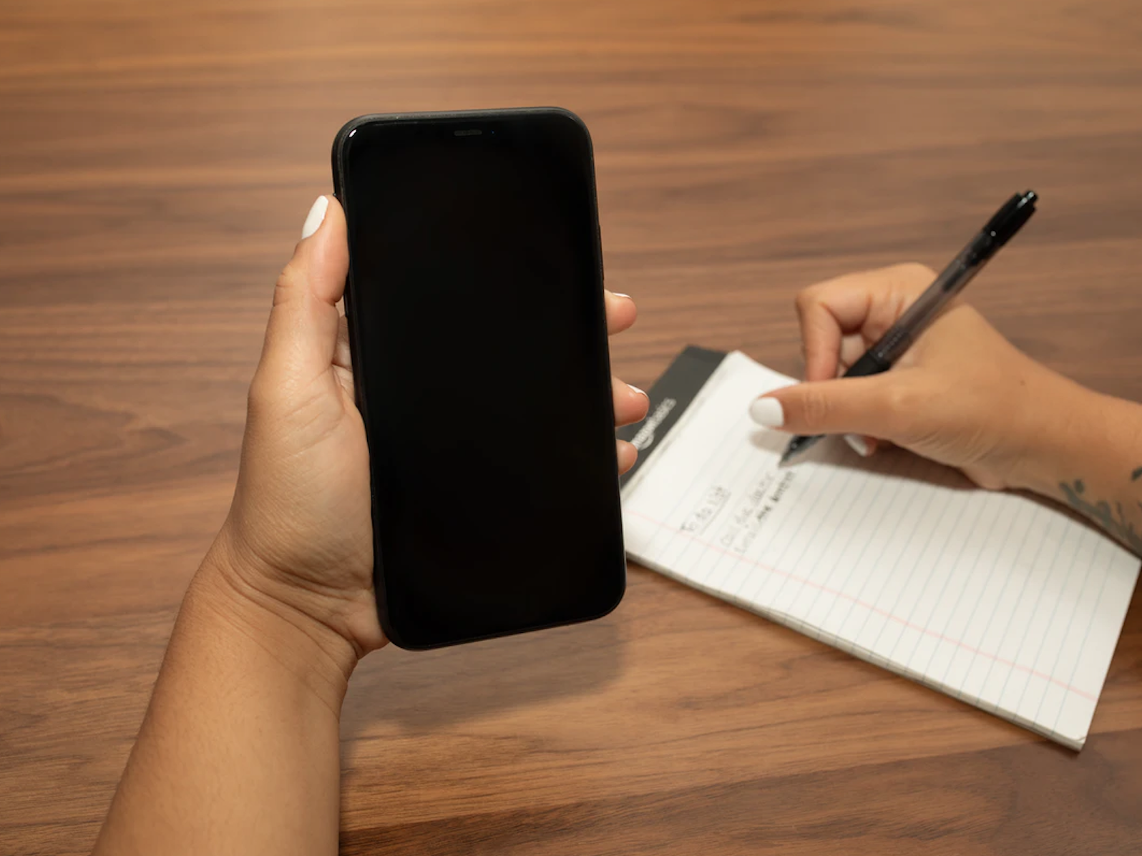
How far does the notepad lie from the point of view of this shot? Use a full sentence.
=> The notepad lies at roughly 38.8 centimeters from the camera.
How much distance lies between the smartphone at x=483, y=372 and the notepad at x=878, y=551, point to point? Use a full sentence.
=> Between the smartphone at x=483, y=372 and the notepad at x=878, y=551, the distance is 14.7 centimeters.
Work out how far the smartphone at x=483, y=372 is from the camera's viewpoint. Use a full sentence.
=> From the viewpoint of this photo, the smartphone at x=483, y=372 is 33.5 centimeters away.
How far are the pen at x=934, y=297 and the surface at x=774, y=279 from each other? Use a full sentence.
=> Taking depth into account, the pen at x=934, y=297 and the surface at x=774, y=279 are 7.8 centimeters apart.
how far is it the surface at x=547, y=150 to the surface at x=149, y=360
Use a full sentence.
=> Measured in 3D, the distance from the surface at x=547, y=150 to the surface at x=149, y=360 is 18.3 centimeters.
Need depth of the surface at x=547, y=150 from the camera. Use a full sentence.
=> The surface at x=547, y=150 appears at a camera distance of 33.4 centimeters.
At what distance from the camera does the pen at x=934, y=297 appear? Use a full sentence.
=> The distance from the camera to the pen at x=934, y=297 is 41.2 centimeters.
